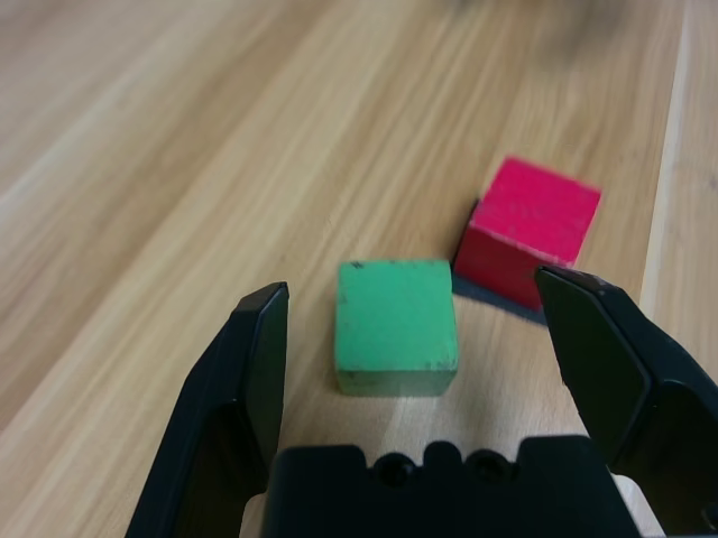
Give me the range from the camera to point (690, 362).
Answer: 76 mm
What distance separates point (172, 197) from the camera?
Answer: 225 mm
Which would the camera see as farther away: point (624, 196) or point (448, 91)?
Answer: point (448, 91)
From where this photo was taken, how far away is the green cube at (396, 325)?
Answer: 148 mm
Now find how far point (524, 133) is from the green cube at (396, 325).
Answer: 151 mm
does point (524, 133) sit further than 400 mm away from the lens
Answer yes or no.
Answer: no
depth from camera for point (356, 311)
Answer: 151 mm
